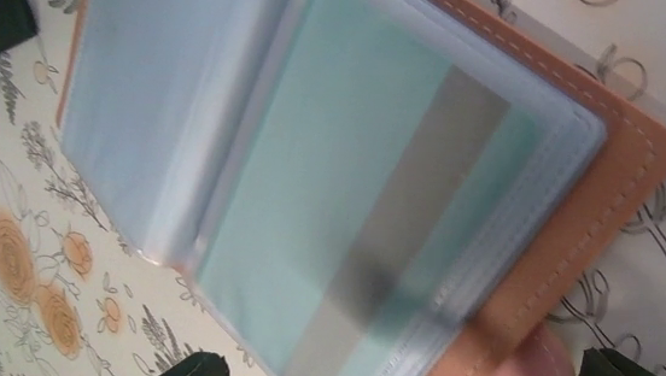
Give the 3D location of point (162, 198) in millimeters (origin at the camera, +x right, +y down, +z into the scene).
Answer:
(-44, 3, 141)

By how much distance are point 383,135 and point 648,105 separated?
4.6 centimetres

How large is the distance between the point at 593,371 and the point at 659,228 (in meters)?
0.028

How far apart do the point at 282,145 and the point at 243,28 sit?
0.026 metres

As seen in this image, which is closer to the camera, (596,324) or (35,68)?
(596,324)

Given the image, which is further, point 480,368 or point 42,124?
point 42,124

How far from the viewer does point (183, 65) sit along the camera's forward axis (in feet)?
0.424

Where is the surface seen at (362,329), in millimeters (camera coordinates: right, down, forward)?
(6, 30, 109)

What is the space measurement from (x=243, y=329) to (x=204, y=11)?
0.250 feet

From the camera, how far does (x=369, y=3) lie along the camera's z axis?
0.096 meters

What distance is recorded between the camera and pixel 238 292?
0.131 metres

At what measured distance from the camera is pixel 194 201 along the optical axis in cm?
13.4

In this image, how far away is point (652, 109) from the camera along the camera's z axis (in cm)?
7.8

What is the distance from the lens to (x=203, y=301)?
141mm

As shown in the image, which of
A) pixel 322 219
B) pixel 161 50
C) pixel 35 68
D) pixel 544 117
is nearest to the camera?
pixel 544 117

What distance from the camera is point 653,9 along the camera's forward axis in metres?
0.076

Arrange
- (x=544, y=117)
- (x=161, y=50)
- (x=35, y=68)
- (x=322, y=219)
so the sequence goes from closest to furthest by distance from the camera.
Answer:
(x=544, y=117), (x=322, y=219), (x=161, y=50), (x=35, y=68)

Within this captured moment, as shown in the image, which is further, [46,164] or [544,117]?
[46,164]

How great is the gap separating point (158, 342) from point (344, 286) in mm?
97

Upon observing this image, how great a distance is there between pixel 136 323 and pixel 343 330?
10.2 centimetres

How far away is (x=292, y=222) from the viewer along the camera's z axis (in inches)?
4.56

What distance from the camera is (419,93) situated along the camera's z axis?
9.3cm

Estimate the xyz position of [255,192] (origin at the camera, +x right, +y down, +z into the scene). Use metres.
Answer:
(-0.017, 0.001, 0.121)
